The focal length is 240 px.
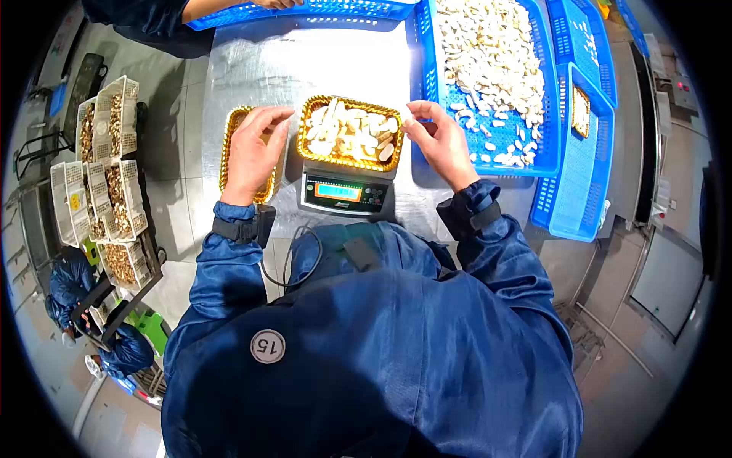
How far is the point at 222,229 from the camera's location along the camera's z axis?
29.1 centimetres

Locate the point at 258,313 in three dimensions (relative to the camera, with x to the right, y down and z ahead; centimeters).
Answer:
(-9.0, 8.2, 18.3)

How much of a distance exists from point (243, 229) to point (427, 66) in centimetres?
53.1

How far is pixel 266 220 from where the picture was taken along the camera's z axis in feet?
1.148

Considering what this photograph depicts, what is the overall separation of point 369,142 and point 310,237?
0.222 m

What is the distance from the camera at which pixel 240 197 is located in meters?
0.292

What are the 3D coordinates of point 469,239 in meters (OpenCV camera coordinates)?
(0.166, 0.028, 0.327)

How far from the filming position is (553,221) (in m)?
0.528

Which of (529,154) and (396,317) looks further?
(529,154)

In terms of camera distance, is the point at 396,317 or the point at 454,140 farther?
the point at 454,140

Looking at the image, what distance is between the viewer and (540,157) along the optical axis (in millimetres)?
543

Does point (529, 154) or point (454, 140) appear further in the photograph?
point (529, 154)

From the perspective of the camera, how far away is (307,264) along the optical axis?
0.425 meters

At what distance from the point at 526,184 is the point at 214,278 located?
826 millimetres

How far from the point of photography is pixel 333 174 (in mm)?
461

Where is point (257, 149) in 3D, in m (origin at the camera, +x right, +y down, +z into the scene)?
(-0.136, -0.095, 0.280)

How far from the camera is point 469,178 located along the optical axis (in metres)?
0.306

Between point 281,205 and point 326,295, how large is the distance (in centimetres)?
39.6

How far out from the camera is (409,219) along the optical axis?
0.593 meters

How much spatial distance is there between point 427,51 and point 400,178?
337 mm

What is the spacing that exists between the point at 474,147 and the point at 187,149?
149.4cm

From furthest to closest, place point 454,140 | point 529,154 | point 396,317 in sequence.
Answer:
point 529,154, point 454,140, point 396,317

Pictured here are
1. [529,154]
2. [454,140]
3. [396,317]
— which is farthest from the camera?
[529,154]
